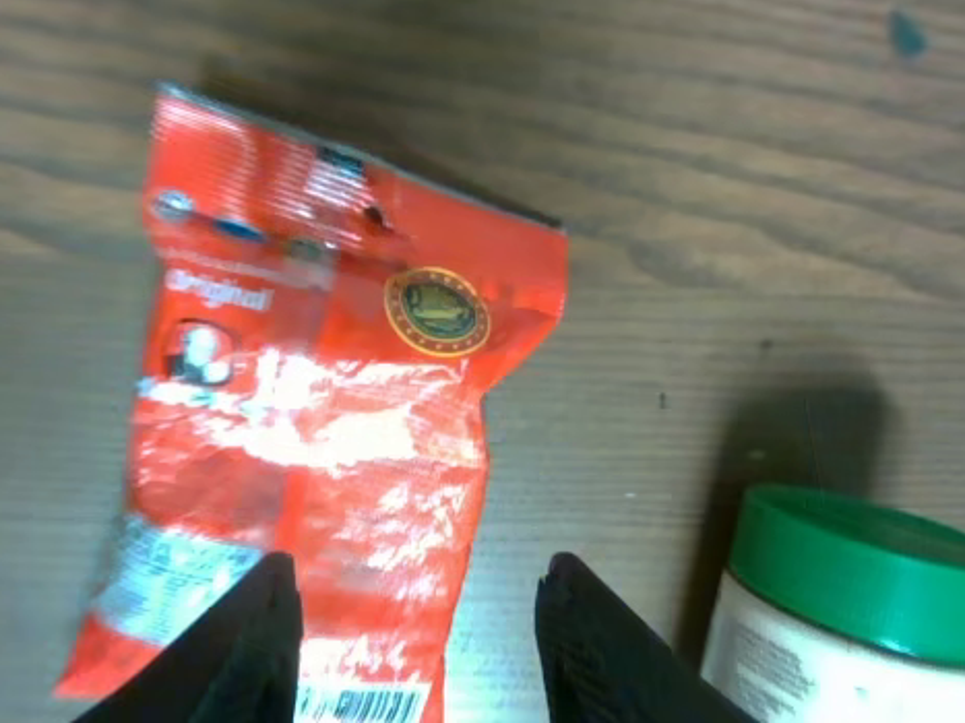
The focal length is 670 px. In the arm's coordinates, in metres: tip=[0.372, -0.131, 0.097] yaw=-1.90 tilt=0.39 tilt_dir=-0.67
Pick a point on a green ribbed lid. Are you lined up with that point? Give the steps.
Green ribbed lid: at (854, 564)
Going straight down, the gripper lands at: (367, 458)
Offset right in the picture ~ 0.118 m
Offset up in the picture ~ -0.024 m
Picture right, in the arm's axes = (cos(yaw), sin(yaw)) = (cos(-1.90), sin(-1.90)) = (-0.323, -0.946)
Picture up, in the arm's axes = (-sin(yaw), cos(yaw)) = (0.946, -0.323)
Move = offset right * picture right + offset up * picture up = 0.118 * (-0.323, -0.946) + (-0.024) * (0.946, -0.323) = (-0.061, -0.104) m
New position = tip + move = (0.372, -0.131) + (-0.061, -0.104) = (0.311, -0.235) m
Length of the move = sqrt((-0.061)**2 + (-0.104)**2) = 0.121 m
Lined up (within 0.02 m)? 0.121 >= 0.02, so no
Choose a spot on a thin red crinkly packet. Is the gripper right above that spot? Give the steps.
Thin red crinkly packet: at (362, 290)
Going straight down, the gripper lands at: (367, 458)
Offset right in the picture ~ -0.002 m
Offset up in the picture ~ 0.042 m
Picture right, in the arm's axes = (cos(yaw), sin(yaw)) = (cos(-1.90), sin(-1.90)) = (-0.323, -0.946)
Picture up, in the arm's axes = (-sin(yaw), cos(yaw)) = (0.946, -0.323)
Move = offset right * picture right + offset up * picture up = -0.002 * (-0.323, -0.946) + 0.042 * (0.946, -0.323) = (0.040, -0.012) m
New position = tip + move = (0.372, -0.131) + (0.040, -0.012) = (0.412, -0.143) m
Length of the move = sqrt(0.040**2 + (-0.012)**2) = 0.042 m
Lined up (within 0.02 m)? 0.042 >= 0.02, so no
